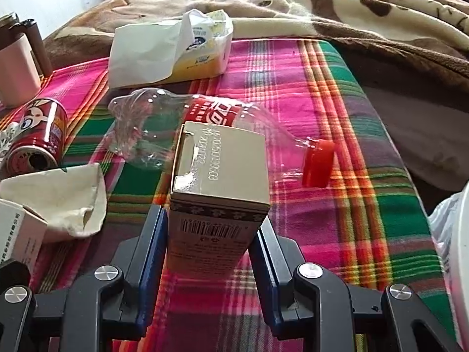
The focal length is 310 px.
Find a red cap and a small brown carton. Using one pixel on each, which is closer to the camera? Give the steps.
Red cap: at (319, 163), depth ≈ 16.8 cm
Small brown carton: at (220, 187), depth ≈ 8.7 cm
Depths: 8.7 < 16.8
Closer: small brown carton
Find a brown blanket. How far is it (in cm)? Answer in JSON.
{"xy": [383, 19], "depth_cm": 53.1}
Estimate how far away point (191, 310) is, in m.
0.148
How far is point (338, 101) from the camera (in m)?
0.267
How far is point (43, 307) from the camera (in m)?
0.065
